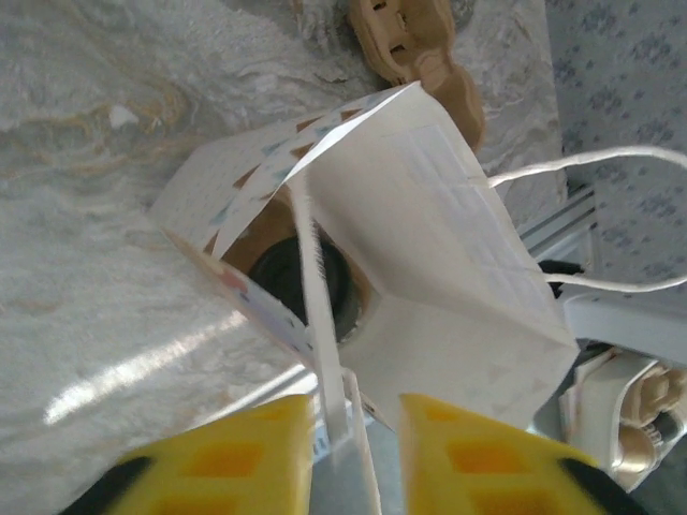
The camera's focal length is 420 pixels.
Q1. Of the two, the point at x=543, y=349 and the point at x=335, y=273, which one is farther back?
A1. point at x=335, y=273

Q2. In this picture, how far from the camera is the coffee at x=281, y=275 (mm)? Leave out the unit.
A2. 340

Q3. At what distance from the camera does the white bag at x=451, y=279 appear (mm)? Leave out the unit.
A3. 316

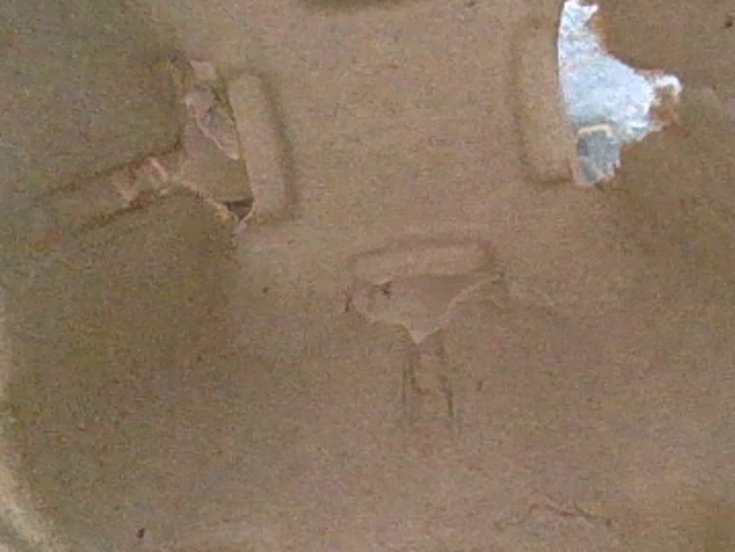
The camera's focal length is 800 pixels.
Q4. In this picture, how far from the camera is the brown pulp carrier at x=448, y=273 (mm)? Leave out the unit.
A4. 109

Q5. At what distance from the camera does the point at x=142, y=218 appear (mm)? Leave out the unit.
A5. 95

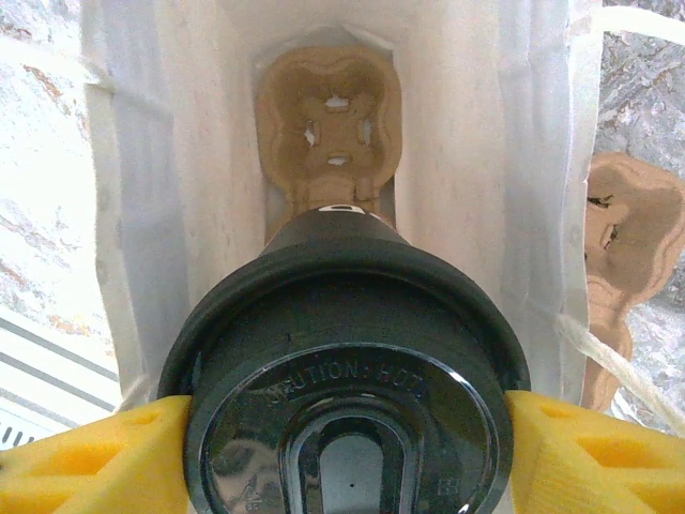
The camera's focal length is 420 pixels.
Q6. In this picture, how far from the camera is the point at x=470, y=311 (mm)? Leave out the unit.
A6. 90

Q7. At what distance from the camera does the takeout coffee at x=346, y=322 appear (mm)? Leave out the unit.
A7. 75

